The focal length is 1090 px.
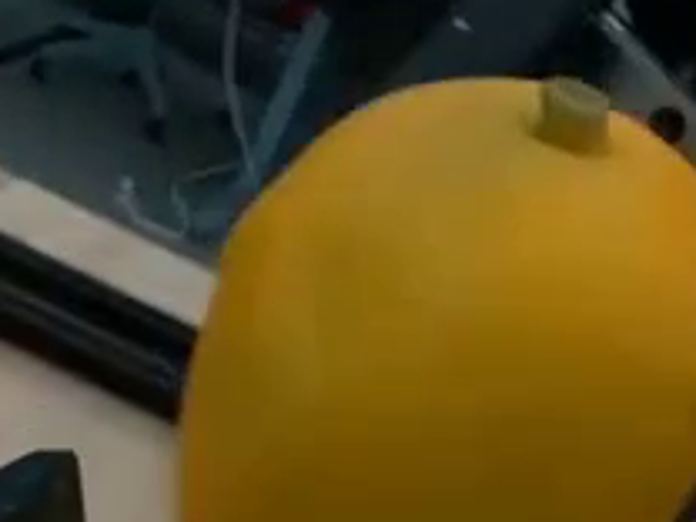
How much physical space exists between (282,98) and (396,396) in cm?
320.5

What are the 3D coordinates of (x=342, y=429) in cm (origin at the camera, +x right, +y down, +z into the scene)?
(0.0, 1.5, 9.3)

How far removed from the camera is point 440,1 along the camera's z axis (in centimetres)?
17.5

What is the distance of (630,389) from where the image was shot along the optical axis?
90 millimetres

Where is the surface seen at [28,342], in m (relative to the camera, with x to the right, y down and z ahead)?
(-0.172, 0.045, 0.588)

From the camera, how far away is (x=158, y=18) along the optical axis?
3575mm

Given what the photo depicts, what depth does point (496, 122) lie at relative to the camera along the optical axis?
0.10m

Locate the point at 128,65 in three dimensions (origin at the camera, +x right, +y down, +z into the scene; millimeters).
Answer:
(-720, -642, 3642)

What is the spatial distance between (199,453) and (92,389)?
19.31 inches

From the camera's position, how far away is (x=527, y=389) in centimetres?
8.9

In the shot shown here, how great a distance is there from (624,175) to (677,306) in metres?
0.01

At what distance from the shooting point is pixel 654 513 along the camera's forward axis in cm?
9.7

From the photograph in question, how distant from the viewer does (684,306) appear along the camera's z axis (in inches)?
3.64

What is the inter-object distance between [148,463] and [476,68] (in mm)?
436

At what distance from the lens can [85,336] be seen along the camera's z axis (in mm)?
596

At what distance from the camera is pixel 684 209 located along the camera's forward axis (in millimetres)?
98
